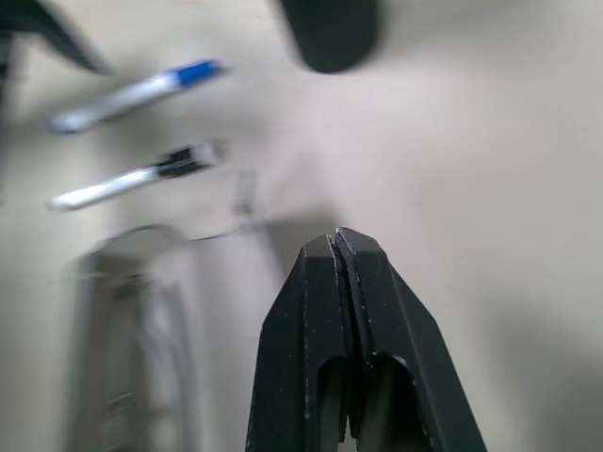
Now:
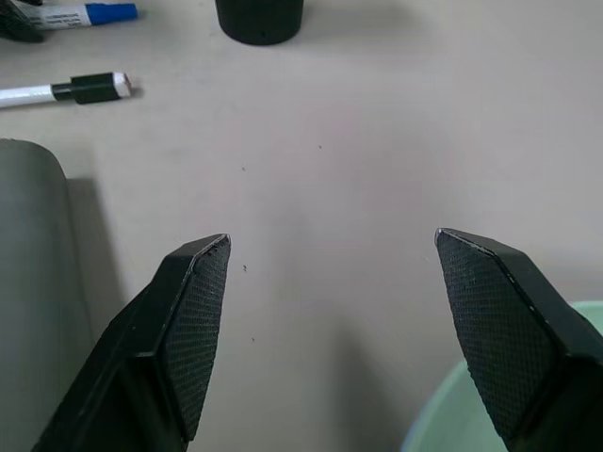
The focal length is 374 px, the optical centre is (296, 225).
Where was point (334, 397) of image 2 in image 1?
out of view
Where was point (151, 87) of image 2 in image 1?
[237, 146]
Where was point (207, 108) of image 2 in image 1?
[290, 167]
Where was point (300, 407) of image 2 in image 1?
out of view
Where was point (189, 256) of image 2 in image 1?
on the gripper
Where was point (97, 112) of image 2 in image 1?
[193, 188]
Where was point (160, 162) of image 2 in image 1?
[249, 241]
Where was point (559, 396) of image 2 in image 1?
on the gripper
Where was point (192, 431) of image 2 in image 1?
on the gripper
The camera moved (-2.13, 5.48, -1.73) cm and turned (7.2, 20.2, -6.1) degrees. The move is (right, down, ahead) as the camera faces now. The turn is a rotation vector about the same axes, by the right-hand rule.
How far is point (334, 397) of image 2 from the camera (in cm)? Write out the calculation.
Same point in image 1: out of view, so can't triangulate
Depth ≈ 12.7 cm
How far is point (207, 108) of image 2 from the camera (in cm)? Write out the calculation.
Same point in image 1: (290, 167)
Lens distortion: small
With the camera's turn undone = (290, 167) rotated by (-7.2, -20.2, 6.1) degrees = (157, 205)
Disparity in y = 205 - 108 = 97 px
Pixels from centre = 205 - 225 = -20 px
Depth = (focal length * move down - pixels from centre * move ahead) / disparity = (374 * 5.48 - (-20) * (-1.73)) / 97 = (2049.52 - 34.6) / 97 = 2014.92 / 97 = 20.8 cm
